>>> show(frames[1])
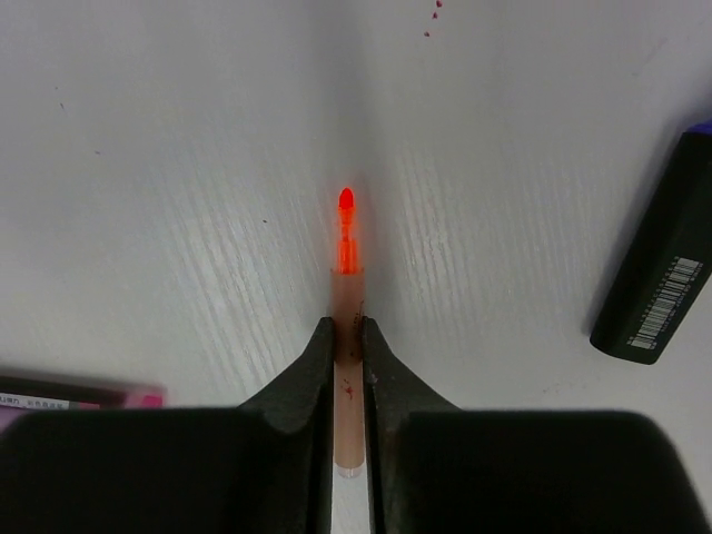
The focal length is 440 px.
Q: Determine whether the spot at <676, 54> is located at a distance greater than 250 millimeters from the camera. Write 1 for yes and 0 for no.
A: 0
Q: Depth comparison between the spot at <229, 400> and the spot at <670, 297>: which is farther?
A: The spot at <229, 400>
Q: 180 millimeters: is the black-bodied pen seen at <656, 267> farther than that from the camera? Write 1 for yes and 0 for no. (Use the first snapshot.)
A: 0
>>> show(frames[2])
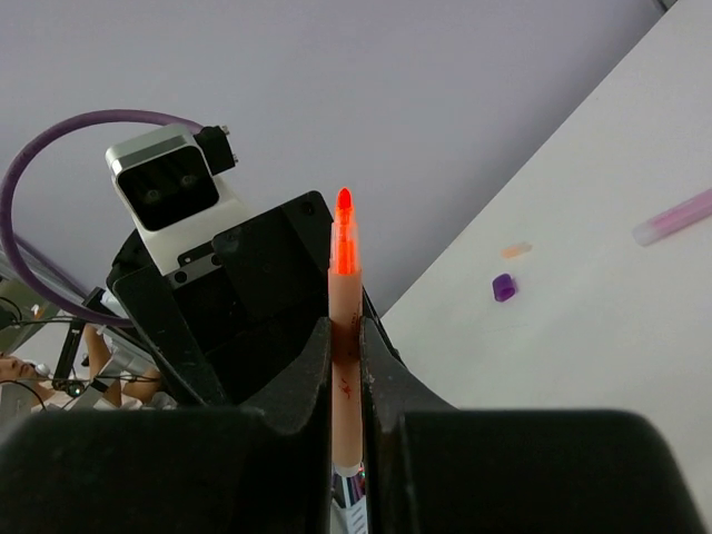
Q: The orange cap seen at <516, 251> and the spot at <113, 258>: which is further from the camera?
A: The spot at <113, 258>
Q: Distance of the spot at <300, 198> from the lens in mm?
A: 224 millimeters
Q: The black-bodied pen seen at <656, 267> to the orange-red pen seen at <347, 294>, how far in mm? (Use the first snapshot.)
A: 97 millimeters
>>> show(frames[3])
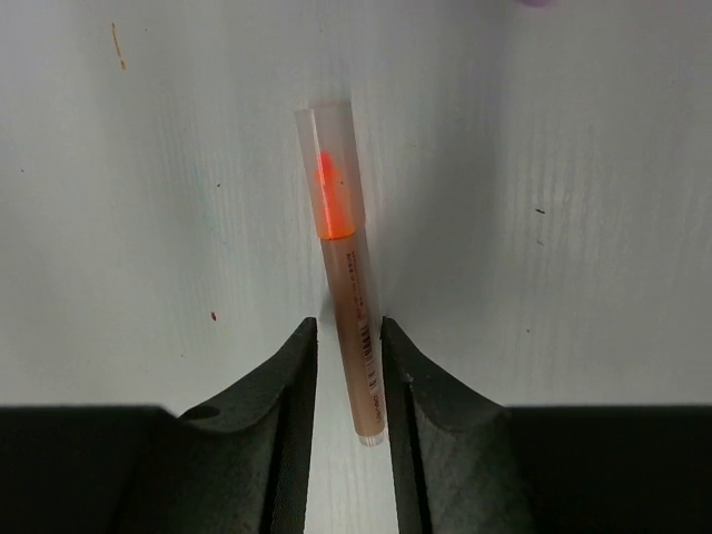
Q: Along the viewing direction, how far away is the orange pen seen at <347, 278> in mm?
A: 141 millimeters
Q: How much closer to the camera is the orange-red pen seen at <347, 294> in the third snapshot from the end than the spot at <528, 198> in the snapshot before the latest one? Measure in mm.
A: 498 millimeters
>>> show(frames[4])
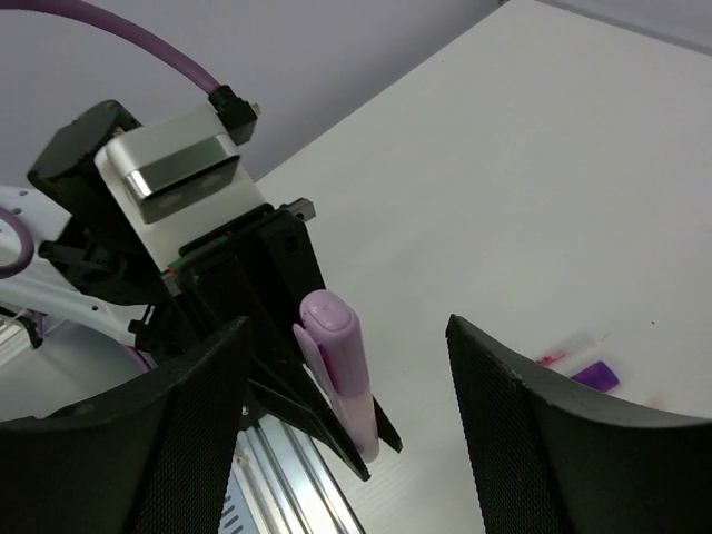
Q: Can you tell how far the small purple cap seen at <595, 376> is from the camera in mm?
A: 402 millimeters
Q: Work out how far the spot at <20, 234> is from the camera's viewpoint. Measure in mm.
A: 297 millimeters
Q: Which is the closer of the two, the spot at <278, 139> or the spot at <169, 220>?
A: The spot at <169, 220>
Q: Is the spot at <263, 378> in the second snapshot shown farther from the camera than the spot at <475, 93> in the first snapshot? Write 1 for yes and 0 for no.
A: 1
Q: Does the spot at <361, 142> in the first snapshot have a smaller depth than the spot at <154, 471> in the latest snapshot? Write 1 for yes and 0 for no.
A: 0
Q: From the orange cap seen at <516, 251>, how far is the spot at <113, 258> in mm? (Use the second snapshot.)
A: 642 millimeters
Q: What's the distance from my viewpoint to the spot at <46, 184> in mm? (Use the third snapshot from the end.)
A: 680 millimeters
